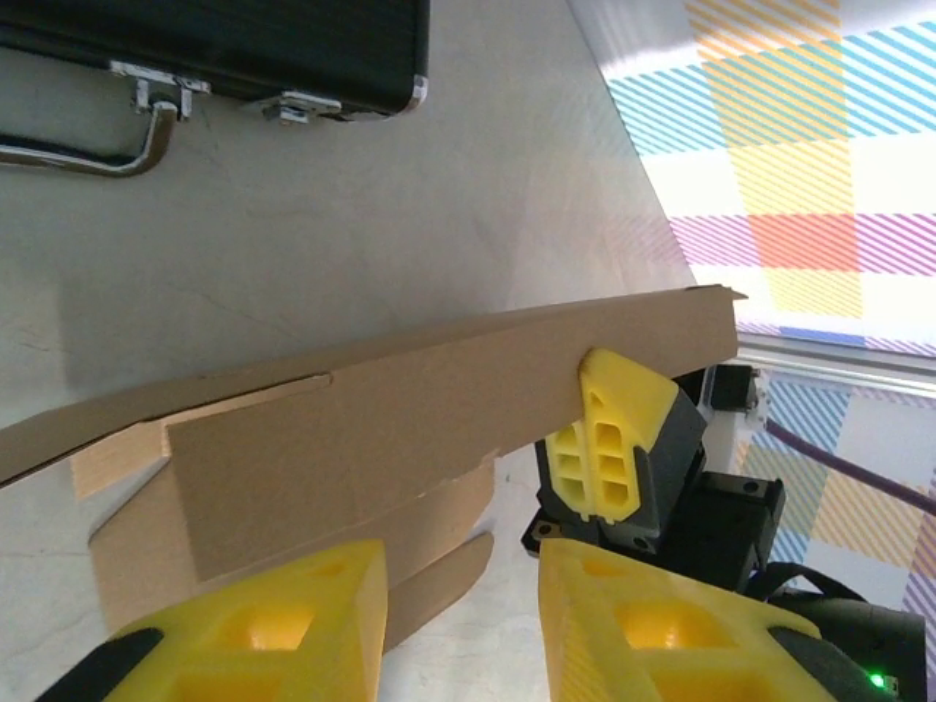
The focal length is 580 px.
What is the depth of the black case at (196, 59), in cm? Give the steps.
Actual span ~ 13.3 cm
Opposite edges: (63, 59), (426, 59)
Span in pixels = 426 - 63 = 363 px
Depth = focal length * actual span / span in pixels = 580 * 13.3 / 363 = 21.3 cm
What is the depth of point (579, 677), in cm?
6.8
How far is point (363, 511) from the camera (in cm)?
15.1
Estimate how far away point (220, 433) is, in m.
0.13
